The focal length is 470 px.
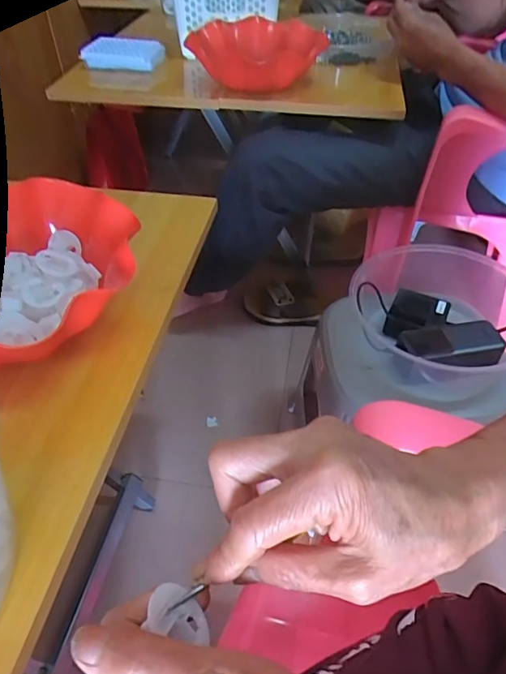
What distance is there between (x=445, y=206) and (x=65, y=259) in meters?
0.71

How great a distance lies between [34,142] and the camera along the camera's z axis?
51.81 inches

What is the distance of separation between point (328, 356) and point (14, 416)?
425 mm

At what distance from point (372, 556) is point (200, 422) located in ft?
2.50

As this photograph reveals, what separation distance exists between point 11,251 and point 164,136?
126.0 centimetres

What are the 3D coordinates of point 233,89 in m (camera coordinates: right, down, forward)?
(-0.031, -0.400, 0.781)

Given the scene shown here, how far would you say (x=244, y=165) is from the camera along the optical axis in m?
0.76

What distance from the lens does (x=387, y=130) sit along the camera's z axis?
78.2 cm

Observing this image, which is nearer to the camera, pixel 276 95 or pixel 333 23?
pixel 276 95

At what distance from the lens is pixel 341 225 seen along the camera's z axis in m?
1.31

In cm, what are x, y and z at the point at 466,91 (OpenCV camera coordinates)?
(32.6, -37.4, 73.0)

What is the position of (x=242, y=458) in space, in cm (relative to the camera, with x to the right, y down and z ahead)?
(-0.4, 5.1, 19.5)

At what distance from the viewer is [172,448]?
888mm

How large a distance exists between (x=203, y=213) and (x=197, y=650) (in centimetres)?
47.0

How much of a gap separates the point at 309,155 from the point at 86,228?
446 millimetres

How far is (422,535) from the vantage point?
181mm

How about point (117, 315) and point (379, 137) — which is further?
point (379, 137)

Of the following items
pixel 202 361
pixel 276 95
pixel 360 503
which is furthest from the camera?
pixel 202 361

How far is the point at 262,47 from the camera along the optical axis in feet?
2.81

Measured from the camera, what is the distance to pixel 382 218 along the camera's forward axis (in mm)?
1026

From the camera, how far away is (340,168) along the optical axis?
0.78 metres

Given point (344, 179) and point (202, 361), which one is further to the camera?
point (202, 361)

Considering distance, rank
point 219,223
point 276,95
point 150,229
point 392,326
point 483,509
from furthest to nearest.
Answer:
1. point 219,223
2. point 276,95
3. point 392,326
4. point 150,229
5. point 483,509
